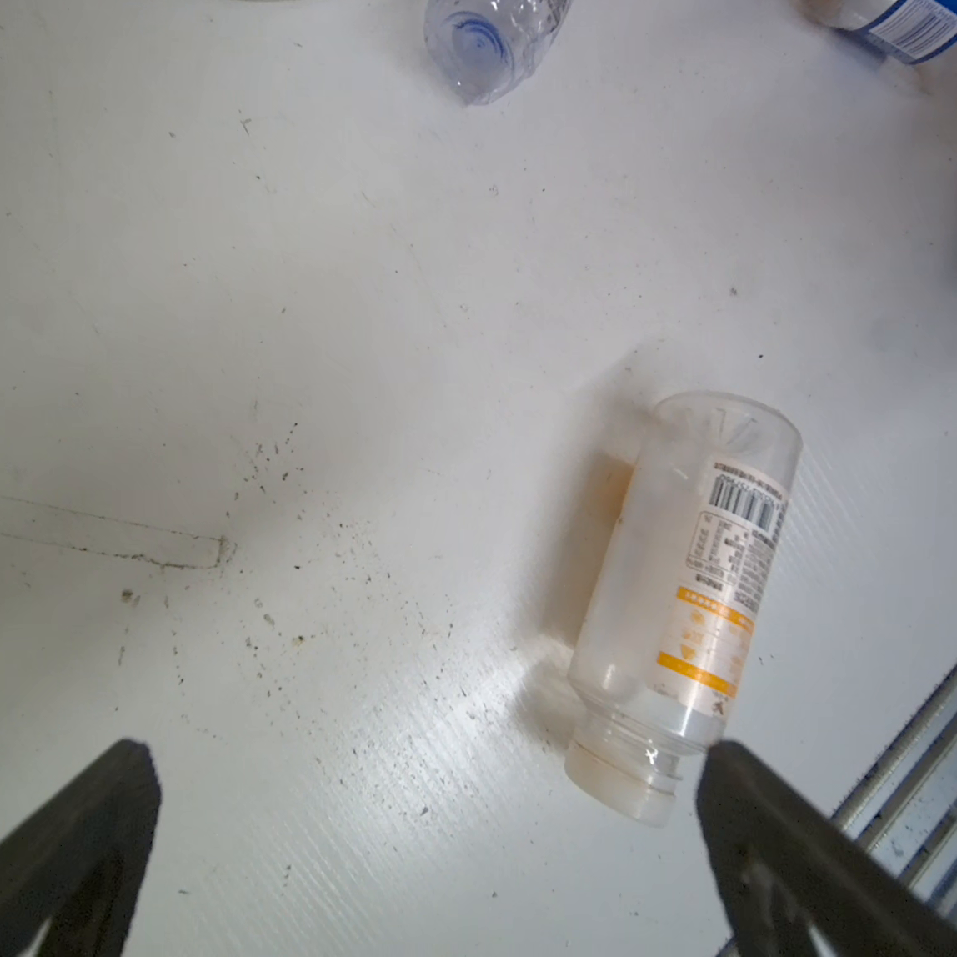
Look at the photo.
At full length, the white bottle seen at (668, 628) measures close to 144 millimetres.
